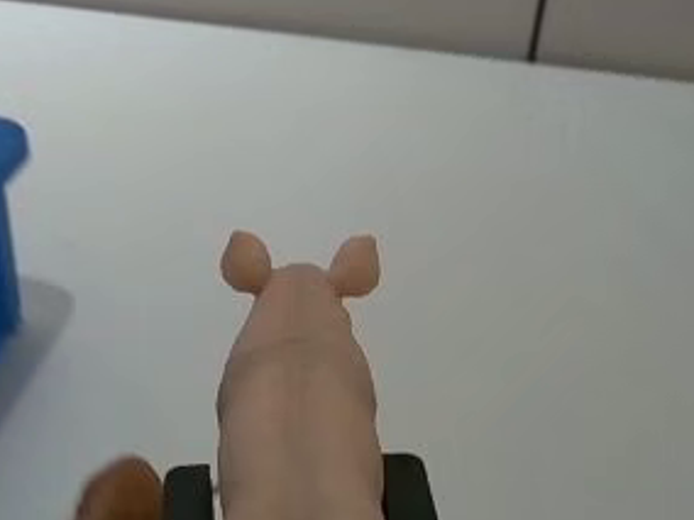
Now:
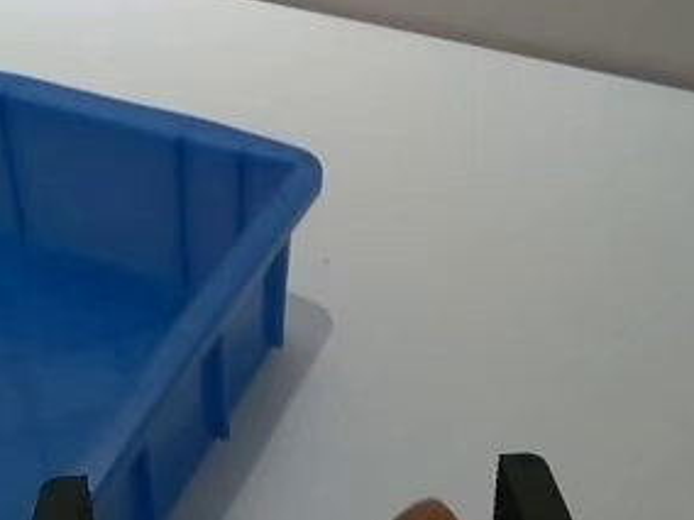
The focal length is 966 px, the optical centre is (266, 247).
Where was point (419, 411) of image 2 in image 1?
[162, 383]
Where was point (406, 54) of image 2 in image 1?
[166, 41]
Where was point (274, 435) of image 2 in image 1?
[5, 425]
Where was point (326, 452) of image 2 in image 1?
[60, 436]
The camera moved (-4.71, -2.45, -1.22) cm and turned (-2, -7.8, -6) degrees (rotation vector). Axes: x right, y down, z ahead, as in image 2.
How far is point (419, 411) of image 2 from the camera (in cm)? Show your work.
Match in image 1: (162, 383)
Lens distortion: small
With the camera's turn undone = (162, 383) rotated by (2, 7.8, 6) degrees = (282, 343)
Parallax in x = 282 - 419 = -137 px
Pixels from centre = 282 - 266 = 16 px
Depth = (focal length * move right - pixels from centre * move ahead) / parallax = (966 * (-4.71) - 16 * (-1.22)) / (-137) = (-4549.86 - (-19.52)) / (-137) = -4530.34 / (-137) = 33.1 cm
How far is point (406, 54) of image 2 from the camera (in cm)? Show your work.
Match in image 1: (166, 41)
Lens distortion: small
With the camera's turn undone = (166, 41) rotated by (2, 7.8, 6) degrees = (321, 4)
Parallax in x = 321 - 406 = -85 px
Pixels from centre = 321 - 266 = 55 px
Depth = (focal length * move right - pixels from centre * move ahead) / parallax = (966 * (-4.71) - 55 * (-1.22)) / (-85) = (-4549.86 - (-67.1)) / (-85) = -4482.76 / (-85) = 52.7 cm
